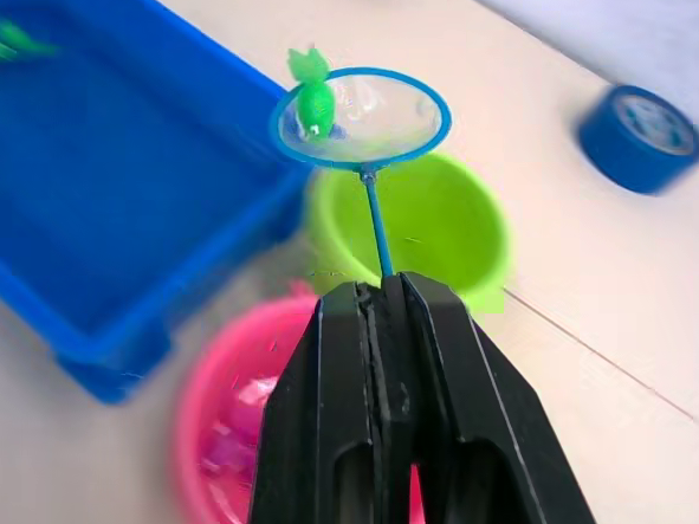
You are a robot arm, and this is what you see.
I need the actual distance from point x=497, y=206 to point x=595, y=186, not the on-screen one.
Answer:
Just about 9.6 inches.
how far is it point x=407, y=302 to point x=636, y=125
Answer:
19.0 inches
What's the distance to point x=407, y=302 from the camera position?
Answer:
Roughly 3.2 inches from the viewpoint.
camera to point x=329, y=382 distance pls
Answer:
The camera is 2.4 inches from point x=329, y=382.
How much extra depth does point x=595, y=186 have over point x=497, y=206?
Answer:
The gap is 7.1 inches.
